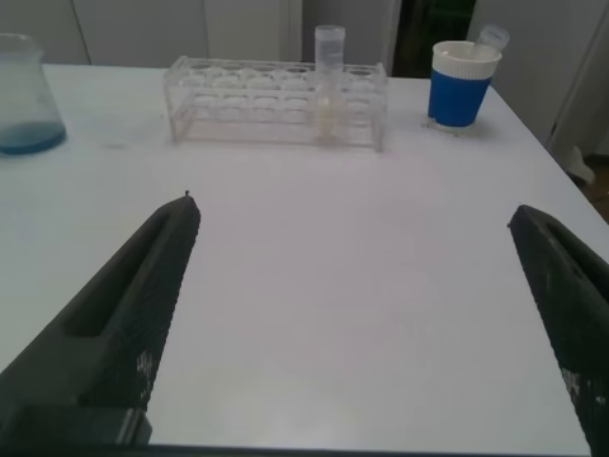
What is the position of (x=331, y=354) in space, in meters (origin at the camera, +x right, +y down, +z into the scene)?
(0.017, 0.079, 0.258)

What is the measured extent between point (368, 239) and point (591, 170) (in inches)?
68.46

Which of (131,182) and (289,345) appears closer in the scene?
(289,345)

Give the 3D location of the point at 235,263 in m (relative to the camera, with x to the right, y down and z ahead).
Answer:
(-0.053, 0.027, 0.321)

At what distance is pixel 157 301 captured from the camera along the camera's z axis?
0.10 m

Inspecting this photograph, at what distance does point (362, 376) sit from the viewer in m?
0.25

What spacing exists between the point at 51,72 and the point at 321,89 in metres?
0.46

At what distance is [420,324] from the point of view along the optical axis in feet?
0.90

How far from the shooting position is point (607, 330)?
0.246 ft

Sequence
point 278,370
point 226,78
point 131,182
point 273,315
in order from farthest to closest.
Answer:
point 226,78
point 131,182
point 273,315
point 278,370

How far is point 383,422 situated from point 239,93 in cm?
35.3

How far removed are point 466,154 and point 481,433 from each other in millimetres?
324

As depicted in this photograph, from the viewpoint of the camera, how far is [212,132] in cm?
48.8

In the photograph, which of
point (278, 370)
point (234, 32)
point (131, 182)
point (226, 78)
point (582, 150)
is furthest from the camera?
point (582, 150)

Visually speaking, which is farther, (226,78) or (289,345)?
(226,78)

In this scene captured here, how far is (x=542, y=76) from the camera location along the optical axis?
142.1 centimetres

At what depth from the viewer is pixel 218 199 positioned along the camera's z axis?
0.39 m

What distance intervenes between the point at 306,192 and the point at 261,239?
0.08 m

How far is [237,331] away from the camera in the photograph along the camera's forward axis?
0.889ft

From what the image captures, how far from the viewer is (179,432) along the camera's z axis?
0.22m

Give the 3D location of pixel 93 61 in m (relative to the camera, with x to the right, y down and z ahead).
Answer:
(-0.698, -0.552, 1.385)

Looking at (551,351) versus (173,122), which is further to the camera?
(173,122)

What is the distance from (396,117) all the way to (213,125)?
233mm
